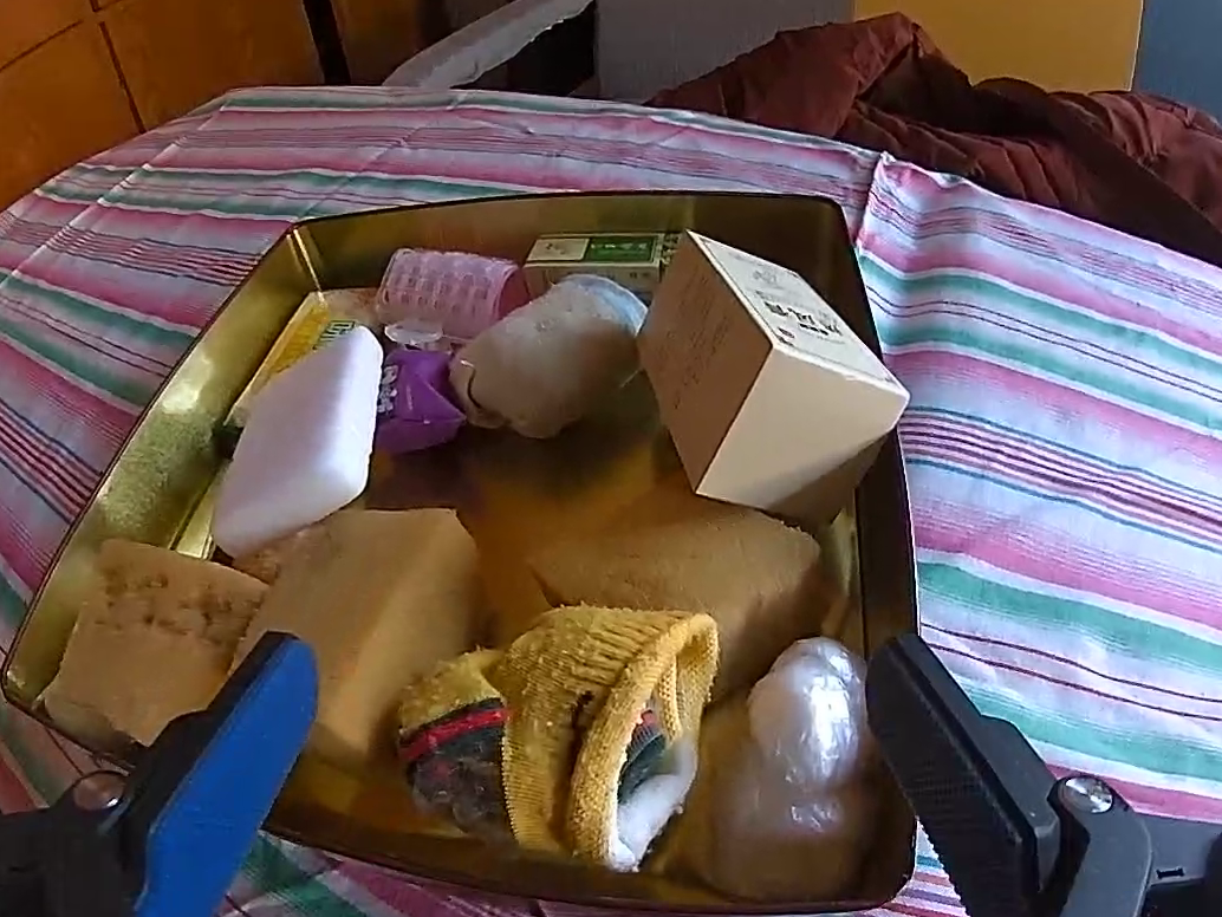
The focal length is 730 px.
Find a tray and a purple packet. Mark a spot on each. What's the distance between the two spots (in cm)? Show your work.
Tray: pixel (518, 493), depth ≈ 27.5 cm
Purple packet: pixel (418, 413), depth ≈ 26.9 cm
Offset across the image ≈ 4.8 cm
Depth offset = 27.5 - 26.9 = 0.6 cm
Distance = √(offset across the image² + depth offset²) = √(4.8² + 0.6²) = 4.8 cm
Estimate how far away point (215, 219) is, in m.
0.49
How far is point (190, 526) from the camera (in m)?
0.28
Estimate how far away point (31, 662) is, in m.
0.19
